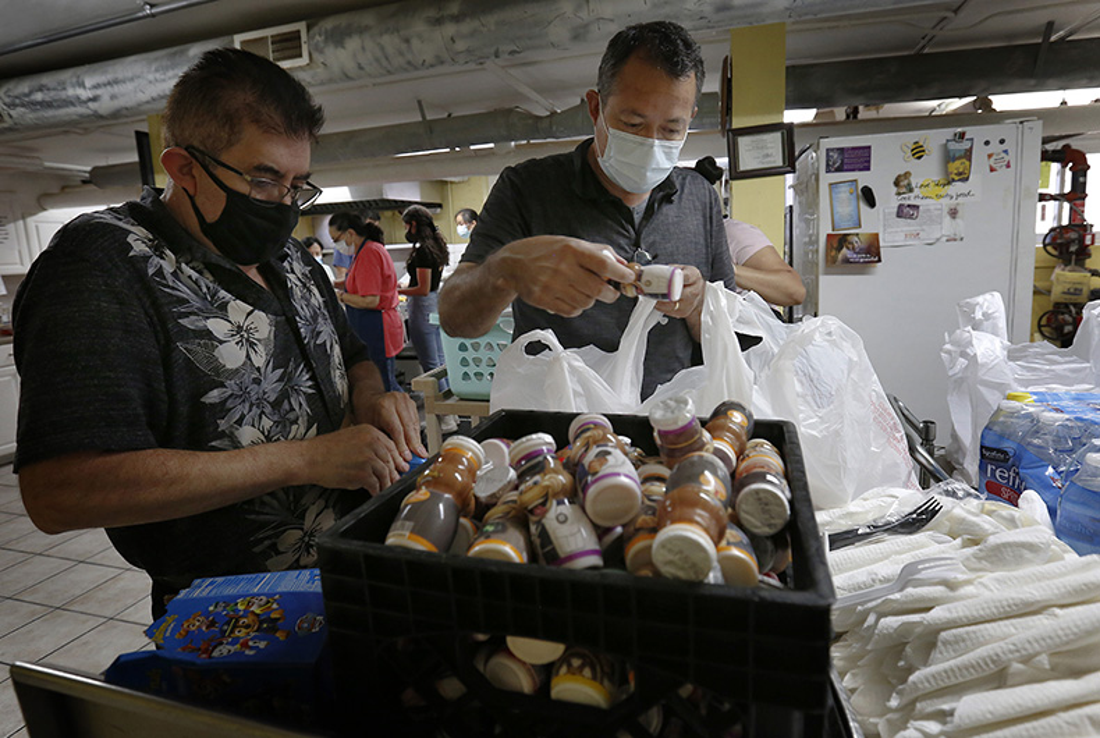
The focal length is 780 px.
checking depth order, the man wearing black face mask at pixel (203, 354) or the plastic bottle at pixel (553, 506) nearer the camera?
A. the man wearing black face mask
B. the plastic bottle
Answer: B.
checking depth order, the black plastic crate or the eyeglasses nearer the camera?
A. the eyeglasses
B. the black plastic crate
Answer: B.
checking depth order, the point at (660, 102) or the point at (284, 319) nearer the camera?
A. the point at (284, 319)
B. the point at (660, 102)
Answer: A.
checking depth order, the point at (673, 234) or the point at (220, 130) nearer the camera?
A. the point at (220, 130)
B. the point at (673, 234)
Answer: A.
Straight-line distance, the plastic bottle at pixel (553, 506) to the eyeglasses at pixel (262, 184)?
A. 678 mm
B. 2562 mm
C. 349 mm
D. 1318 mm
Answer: A.
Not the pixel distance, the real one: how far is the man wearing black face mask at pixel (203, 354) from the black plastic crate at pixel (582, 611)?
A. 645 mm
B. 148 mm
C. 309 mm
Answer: A.
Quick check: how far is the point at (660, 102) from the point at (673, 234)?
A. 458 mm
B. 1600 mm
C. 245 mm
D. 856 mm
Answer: C.
